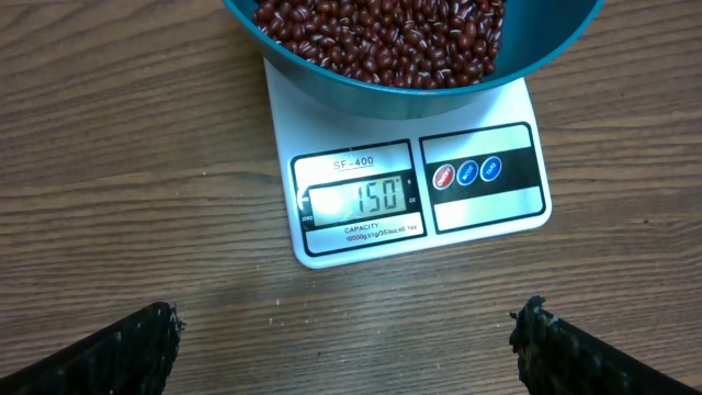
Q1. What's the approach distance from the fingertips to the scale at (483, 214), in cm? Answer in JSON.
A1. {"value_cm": 10.9}

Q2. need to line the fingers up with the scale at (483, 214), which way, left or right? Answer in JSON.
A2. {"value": "right"}

